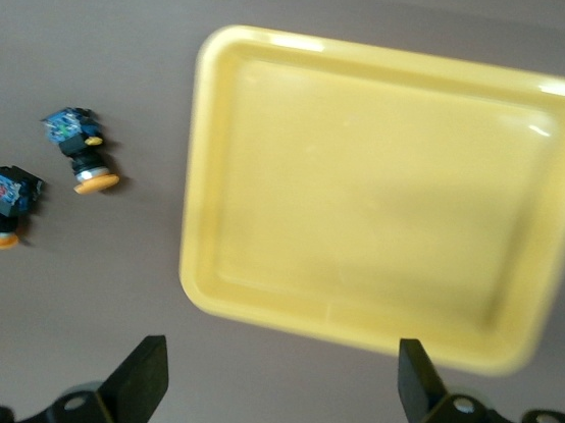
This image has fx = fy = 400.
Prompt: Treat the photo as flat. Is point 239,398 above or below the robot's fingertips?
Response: below

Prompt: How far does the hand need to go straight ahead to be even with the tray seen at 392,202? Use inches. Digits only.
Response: 8.2

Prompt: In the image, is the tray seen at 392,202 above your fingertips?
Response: yes

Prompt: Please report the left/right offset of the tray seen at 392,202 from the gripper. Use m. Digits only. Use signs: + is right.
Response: 0.087

